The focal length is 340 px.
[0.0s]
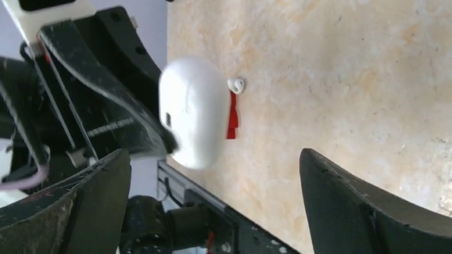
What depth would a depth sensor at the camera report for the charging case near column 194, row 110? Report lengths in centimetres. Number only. 16.3
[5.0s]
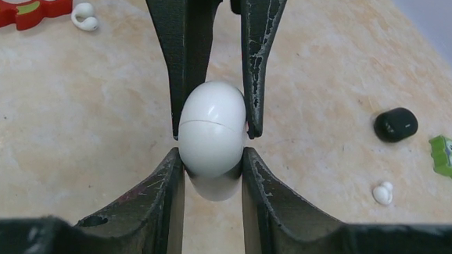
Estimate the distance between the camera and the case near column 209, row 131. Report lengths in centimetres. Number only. 11.7
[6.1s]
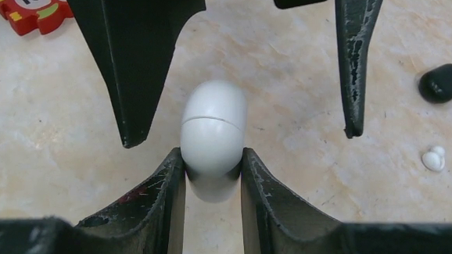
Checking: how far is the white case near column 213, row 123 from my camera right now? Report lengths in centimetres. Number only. 11.8
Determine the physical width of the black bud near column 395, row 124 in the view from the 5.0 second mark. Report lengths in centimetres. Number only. 3.8
